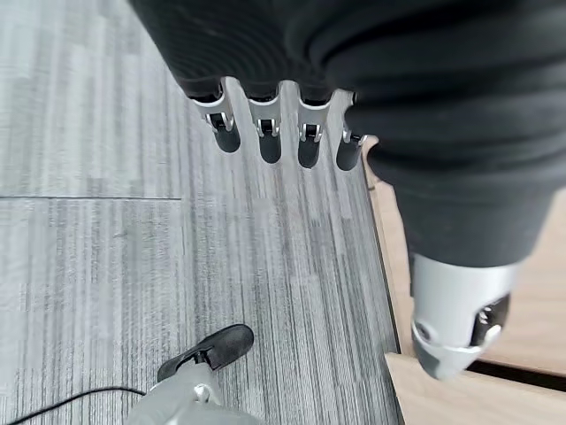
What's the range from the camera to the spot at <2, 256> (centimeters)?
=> Its depth is about 48.0 cm.
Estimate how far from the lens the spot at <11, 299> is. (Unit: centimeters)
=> Depth: 47.2 cm.
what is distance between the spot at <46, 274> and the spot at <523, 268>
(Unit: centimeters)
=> About 81.5 cm.
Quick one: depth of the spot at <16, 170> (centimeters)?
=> Its depth is about 51.4 cm.
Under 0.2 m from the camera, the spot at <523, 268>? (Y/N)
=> N
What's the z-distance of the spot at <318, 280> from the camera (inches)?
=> Maybe 26.5 in.
